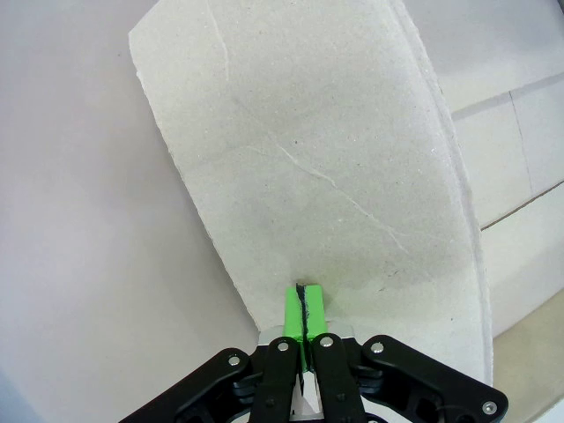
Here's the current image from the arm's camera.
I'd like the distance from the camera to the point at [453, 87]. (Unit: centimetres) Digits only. 19.2
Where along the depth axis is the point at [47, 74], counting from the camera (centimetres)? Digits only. 17.9
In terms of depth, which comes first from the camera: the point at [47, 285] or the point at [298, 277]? point at [298, 277]
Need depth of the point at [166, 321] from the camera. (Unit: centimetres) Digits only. 23.2
